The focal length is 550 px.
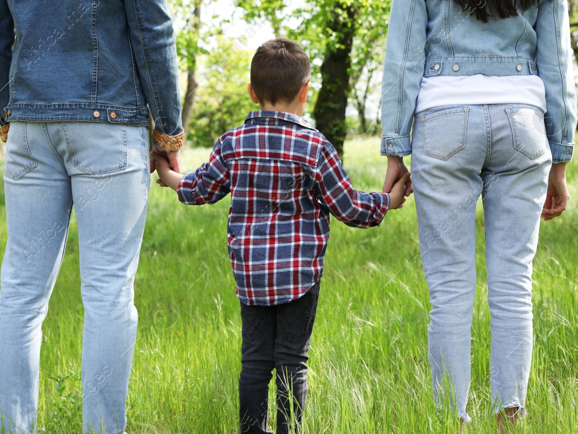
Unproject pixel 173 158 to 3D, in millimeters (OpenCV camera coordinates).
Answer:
(-509, -258, 2388)

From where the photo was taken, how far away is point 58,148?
2.03 meters

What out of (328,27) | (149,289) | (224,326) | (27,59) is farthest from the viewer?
(328,27)

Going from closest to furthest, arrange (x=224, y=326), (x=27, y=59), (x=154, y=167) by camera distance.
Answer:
(x=27, y=59), (x=154, y=167), (x=224, y=326)

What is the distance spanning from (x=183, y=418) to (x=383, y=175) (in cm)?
750

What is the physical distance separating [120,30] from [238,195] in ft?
2.64

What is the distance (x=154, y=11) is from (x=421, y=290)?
2523 millimetres

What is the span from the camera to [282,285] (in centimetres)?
202

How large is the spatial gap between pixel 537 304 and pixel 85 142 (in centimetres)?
271

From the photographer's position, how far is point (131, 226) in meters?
2.07

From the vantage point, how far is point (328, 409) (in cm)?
224

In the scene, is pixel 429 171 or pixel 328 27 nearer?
pixel 429 171

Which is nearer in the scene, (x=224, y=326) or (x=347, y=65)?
(x=224, y=326)

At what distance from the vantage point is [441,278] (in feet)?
6.93

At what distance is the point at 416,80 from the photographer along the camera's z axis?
217 cm

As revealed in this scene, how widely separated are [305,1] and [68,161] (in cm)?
759

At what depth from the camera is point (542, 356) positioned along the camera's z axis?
8.93 feet

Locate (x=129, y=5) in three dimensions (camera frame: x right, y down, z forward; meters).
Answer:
(-0.61, -0.81, 2.07)

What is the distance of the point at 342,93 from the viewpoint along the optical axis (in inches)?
388

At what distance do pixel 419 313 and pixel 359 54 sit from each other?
7.59 meters

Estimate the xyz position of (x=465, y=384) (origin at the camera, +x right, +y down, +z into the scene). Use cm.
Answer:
(67, 64, 214)

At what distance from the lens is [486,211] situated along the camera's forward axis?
2.20 metres
